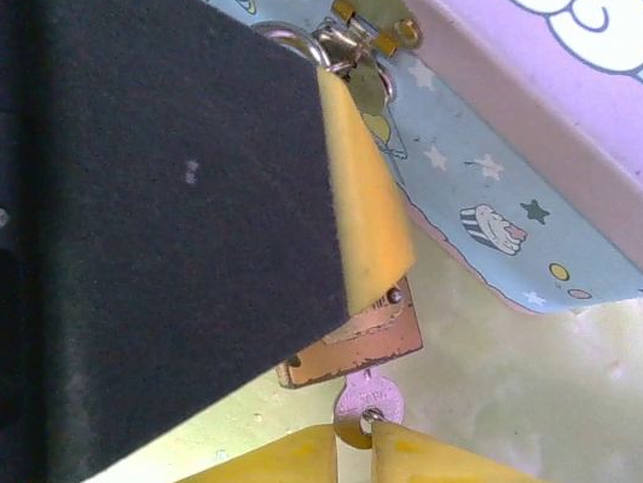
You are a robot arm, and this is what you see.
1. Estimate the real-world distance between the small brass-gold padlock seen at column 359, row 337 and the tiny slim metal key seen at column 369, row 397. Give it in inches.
0.8 inches.
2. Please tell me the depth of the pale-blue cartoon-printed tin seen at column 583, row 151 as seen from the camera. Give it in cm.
8.0 centimetres.
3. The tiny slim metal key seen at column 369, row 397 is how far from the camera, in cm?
10.1 centimetres.
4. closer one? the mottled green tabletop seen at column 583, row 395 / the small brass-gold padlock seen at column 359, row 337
The small brass-gold padlock.
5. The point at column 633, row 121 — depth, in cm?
7.8 centimetres.
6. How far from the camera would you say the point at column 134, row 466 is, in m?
0.120 metres.
